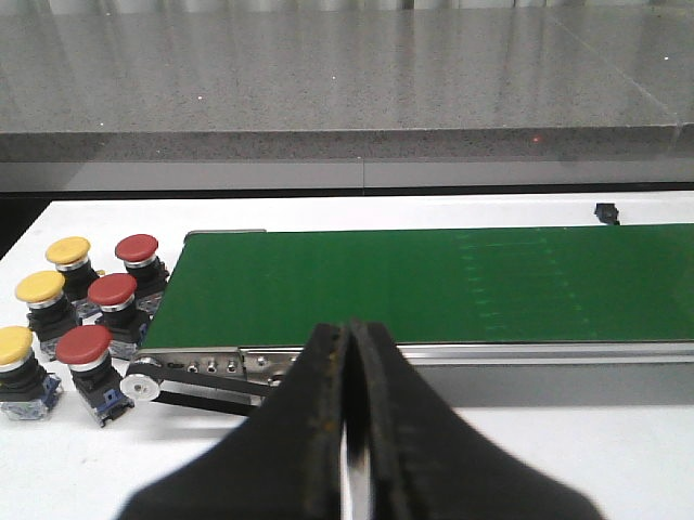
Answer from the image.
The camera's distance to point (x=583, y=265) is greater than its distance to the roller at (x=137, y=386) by 0.080 meters.
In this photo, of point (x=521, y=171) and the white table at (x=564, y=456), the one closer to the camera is the white table at (x=564, y=456).
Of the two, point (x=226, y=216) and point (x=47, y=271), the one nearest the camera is point (x=47, y=271).
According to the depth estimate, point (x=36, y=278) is 0.460 meters from the camera.
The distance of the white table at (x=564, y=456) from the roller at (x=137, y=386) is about 0.314 meters.
